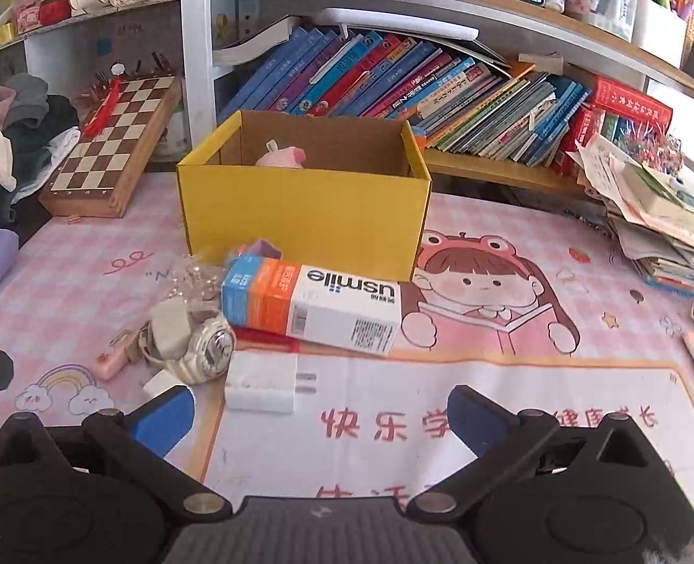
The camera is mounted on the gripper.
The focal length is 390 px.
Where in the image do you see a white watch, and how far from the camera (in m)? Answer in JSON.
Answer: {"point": [204, 347], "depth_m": 0.273}
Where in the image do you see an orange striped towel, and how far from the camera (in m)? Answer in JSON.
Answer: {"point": null, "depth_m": null}
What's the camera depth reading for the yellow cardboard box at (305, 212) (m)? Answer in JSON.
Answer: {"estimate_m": 0.365}
